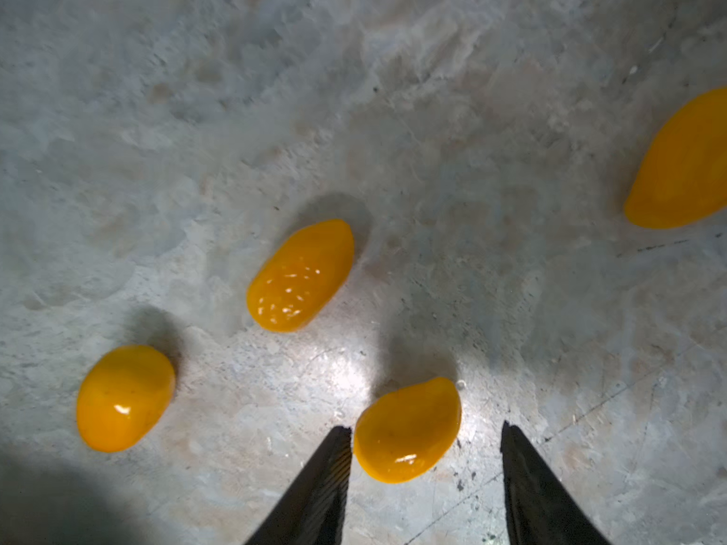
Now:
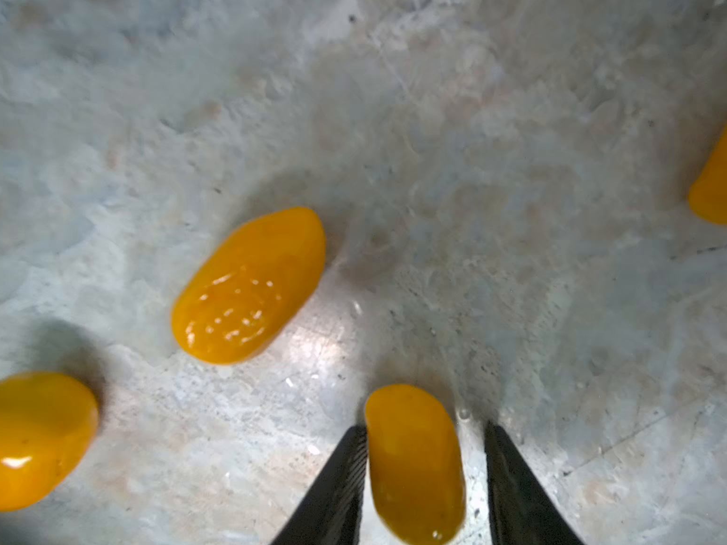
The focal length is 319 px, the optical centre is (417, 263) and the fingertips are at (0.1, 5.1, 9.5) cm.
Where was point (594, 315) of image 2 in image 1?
[560, 301]
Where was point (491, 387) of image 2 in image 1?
[481, 362]
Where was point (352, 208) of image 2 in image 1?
[373, 220]
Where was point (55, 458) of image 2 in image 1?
[148, 409]
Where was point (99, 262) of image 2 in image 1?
[186, 262]
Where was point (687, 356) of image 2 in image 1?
[639, 336]
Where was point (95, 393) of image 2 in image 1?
[174, 365]
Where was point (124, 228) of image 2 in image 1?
[207, 236]
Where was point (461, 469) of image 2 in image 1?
[458, 431]
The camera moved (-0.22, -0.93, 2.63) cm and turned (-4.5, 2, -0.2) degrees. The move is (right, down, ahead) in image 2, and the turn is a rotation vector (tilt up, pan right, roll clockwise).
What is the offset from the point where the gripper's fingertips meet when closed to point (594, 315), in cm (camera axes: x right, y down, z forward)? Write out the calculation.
Match in image 1: (560, 301)
Lens distortion: small
Corrected for the turn = (560, 301) rotated by (4.5, -2, 0.2) degrees = (546, 276)
Parallax in x = 546 - 594 = -48 px
Pixels from centre = 546 - 417 = 129 px
Depth = (focal length · move right - pixels from centre · move ahead) / parallax = (319 · (-0.22) - 129 · 2.63) / (-48) = (-70.18 - 339.27) / (-48) = -409.45 / (-48) = 8.5 cm
Right of the camera = (x - centre x) · depth / focal length = (594 - 417) · 8.5 / 319 = 4.7 cm
Down from the camera = (y - centre y) · depth / focal length = (315 - 263) · 8.5 / 319 = 1.4 cm
Offset = (right, down, depth) - fingertips = (4.7, 1.4, 8.5) - (0.1, 5.1, 9.5) = (4.6, -3.7, -1.0) cm
Would the fingertips close on that exact spot? no
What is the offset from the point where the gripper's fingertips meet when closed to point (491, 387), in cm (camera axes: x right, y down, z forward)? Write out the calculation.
Match in image 1: (481, 362)
Lens distortion: small
Corrected for the turn = (481, 362) rotated by (4.5, -2, 0.2) degrees = (468, 335)
Parallax in y = 335 - 387 = -52 px
Pixels from centre = 335 - 263 = 72 px
Depth = (focal length · move down - pixels from centre · move ahead) / parallax = (319 · (-0.93) - 72 · 2.63) / (-52) = (-296.67 - 189.36) / (-52) = -486.03 / (-52) = 9.3 cm
Right of the camera ≈ 2.2 cm
Down from the camera ≈ 3.4 cm
Offset = (right, down, depth) - fingertips = (2.2, 3.4, 9.3) - (0.1, 5.1, 9.5) = (2.1, -1.7, -0.2) cm
Would the fingertips close on that exact spot? maybe
